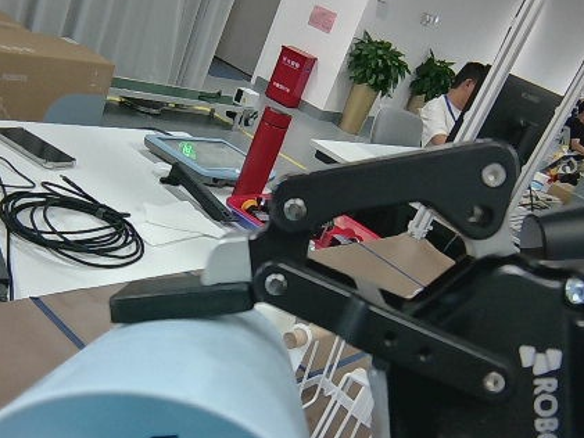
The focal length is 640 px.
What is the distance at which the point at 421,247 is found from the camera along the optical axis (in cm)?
139.6

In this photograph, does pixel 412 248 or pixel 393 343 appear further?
pixel 412 248

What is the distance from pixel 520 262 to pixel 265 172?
1265 millimetres

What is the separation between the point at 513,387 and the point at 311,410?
590 millimetres

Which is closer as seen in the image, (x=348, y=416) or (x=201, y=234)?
(x=348, y=416)

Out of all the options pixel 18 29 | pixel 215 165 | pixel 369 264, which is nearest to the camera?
pixel 369 264

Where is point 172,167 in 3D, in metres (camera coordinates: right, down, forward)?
(-0.259, -0.113, 1.388)

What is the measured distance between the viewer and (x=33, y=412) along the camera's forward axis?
0.453 feet

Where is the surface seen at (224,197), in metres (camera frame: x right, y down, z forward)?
(-0.148, -0.047, 1.394)

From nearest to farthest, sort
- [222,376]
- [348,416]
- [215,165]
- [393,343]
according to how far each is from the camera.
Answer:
[222,376] → [393,343] → [348,416] → [215,165]

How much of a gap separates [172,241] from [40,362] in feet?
1.745

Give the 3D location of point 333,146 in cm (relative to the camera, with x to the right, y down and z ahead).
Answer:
(15.0, -26.4, 234.5)

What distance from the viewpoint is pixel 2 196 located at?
1040 millimetres

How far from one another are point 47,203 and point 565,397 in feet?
3.351

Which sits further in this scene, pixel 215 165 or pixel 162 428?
pixel 215 165

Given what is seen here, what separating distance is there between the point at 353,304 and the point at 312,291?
1.0 centimetres

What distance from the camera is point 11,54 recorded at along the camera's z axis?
278.3 cm

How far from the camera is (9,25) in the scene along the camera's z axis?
320.5 centimetres

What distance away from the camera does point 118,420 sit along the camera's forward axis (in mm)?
146

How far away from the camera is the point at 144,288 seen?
0.166 meters

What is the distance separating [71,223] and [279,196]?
951 millimetres

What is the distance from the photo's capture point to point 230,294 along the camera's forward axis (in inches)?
6.30

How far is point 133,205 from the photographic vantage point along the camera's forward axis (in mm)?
1200
